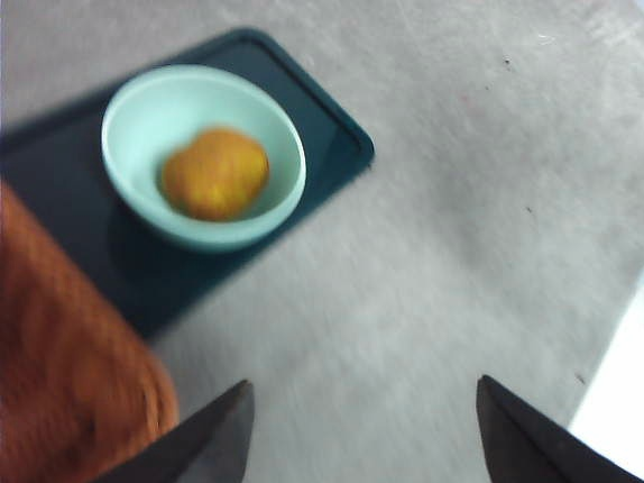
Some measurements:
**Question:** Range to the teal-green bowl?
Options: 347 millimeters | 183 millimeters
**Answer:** 347 millimeters

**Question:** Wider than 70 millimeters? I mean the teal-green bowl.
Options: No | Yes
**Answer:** Yes

